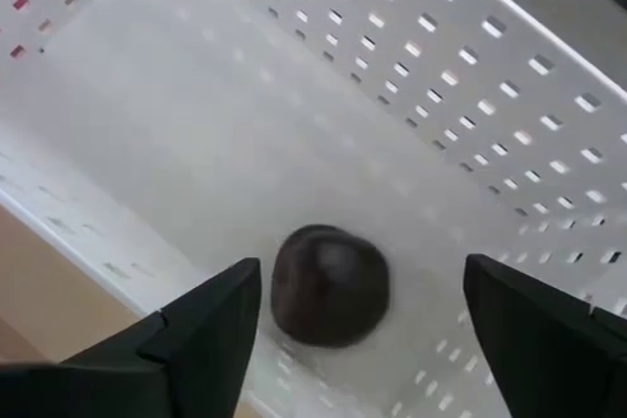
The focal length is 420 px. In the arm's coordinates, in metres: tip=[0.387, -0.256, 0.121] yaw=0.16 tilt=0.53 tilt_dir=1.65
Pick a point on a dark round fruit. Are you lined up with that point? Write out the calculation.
Dark round fruit: at (329, 286)
Spot straight below the gripper: (345, 279)
Offset right in the picture: about -0.008 m
Offset up in the picture: about -0.003 m
Picture right, in the arm's axes = (cos(yaw), sin(yaw)) = (cos(0.16), sin(0.16)) = (0.987, 0.159)
Picture up, in the arm's axes = (-sin(yaw), cos(yaw)) = (-0.159, 0.987)
Move = offset right * picture right + offset up * picture up = -0.008 * (0.987, 0.159) + (-0.003) * (-0.159, 0.987) = (-0.007, -0.004) m
New position = tip + move = (0.387, -0.256) + (-0.007, -0.004) = (0.380, -0.260) m
Length of the move = sqrt((-0.007)^2 + (-0.004)^2) = 0.008 m
Lined up (within 0.02 m)? 0.008 < 0.02, so yes
